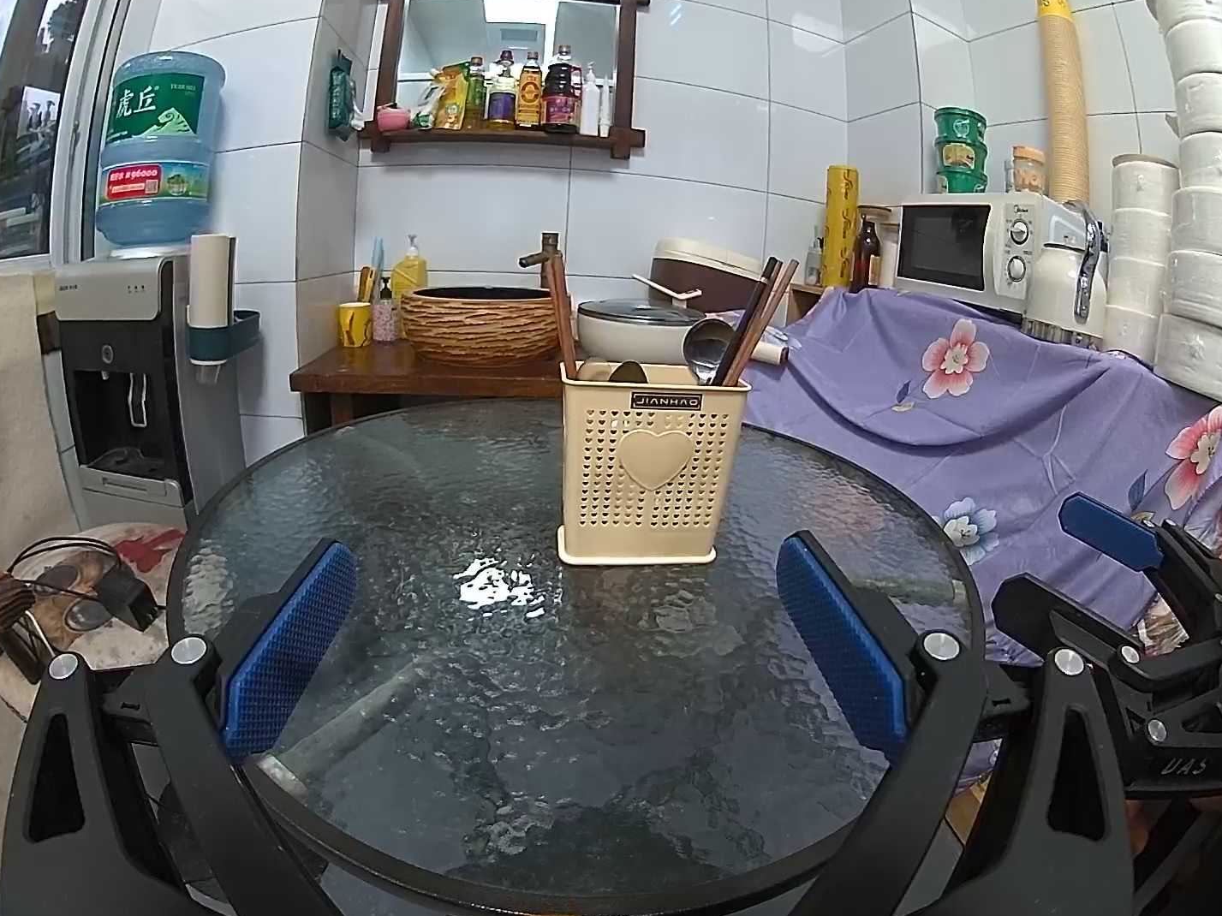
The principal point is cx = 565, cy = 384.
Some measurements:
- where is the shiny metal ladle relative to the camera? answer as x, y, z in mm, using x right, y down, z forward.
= (114, -35, 429)
